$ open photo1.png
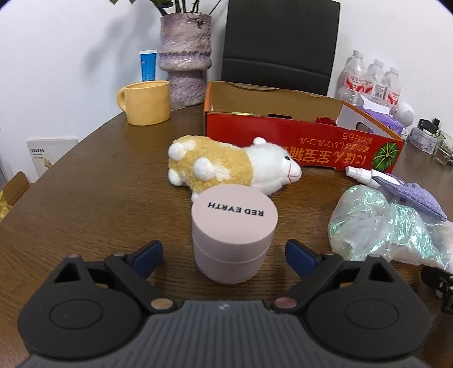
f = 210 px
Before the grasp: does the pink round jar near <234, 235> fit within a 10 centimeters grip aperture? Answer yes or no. yes
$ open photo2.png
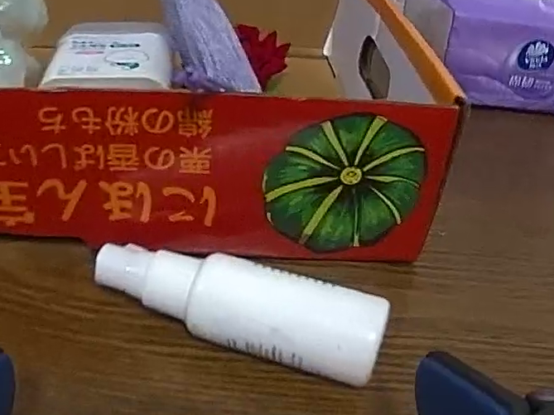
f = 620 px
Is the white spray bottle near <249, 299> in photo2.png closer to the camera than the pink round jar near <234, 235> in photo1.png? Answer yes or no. no
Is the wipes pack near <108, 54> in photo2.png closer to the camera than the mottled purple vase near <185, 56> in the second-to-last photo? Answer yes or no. yes
